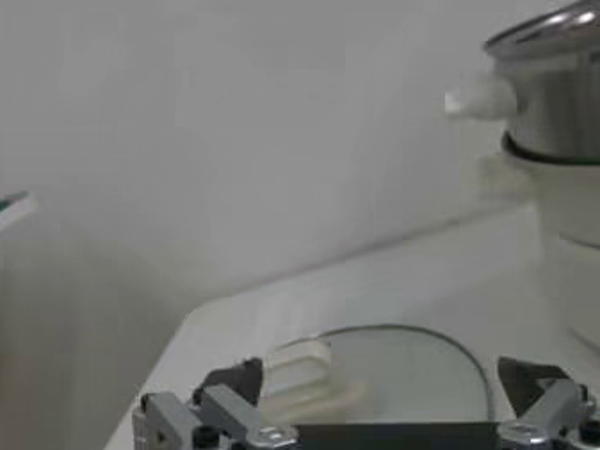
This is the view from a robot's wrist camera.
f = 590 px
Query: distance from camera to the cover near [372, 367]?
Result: Somewhere near 0.48 m.
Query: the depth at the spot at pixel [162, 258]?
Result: Looks like 0.80 m.
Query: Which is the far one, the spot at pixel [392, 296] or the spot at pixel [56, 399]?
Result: The spot at pixel [56, 399] is further.
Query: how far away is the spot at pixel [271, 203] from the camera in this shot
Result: About 0.76 m.
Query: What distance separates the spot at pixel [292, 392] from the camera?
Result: Close to 0.42 m.
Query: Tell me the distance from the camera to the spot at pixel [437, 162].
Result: Roughly 0.71 m from the viewpoint.
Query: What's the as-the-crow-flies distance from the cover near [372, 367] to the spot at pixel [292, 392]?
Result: Roughly 0.09 m.
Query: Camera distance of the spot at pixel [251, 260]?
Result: 0.78 m, roughly.
